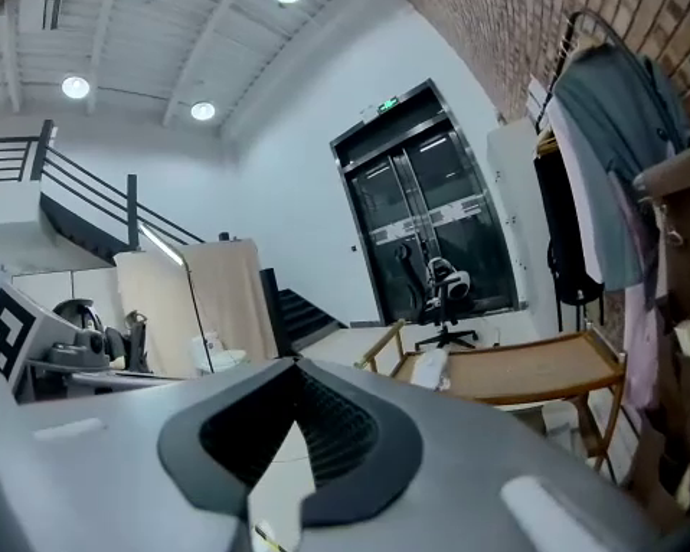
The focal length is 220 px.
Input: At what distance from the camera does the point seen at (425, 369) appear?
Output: About 67 centimeters from the camera.
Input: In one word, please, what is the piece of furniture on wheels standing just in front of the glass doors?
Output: Chair
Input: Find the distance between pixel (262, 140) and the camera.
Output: It's 412 centimeters away.
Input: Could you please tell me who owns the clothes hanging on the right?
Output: Sorry, the photo can't show that.
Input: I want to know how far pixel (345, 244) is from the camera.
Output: Approximately 363 centimeters.
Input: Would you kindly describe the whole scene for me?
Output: This is a high-ceilinged indoor room with white walls, a brick wall on the right and round ceiling lights. There is a staircase with dark railings on the left, a dark glass double door at the back, and furniture and hanging clothes around the room. Part of a grey device with a dark, pointed opening fills the foreground.
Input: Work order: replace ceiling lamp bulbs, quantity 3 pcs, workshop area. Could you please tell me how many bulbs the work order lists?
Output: The work order lists 3 pcs of ceiling lamp bulbs.
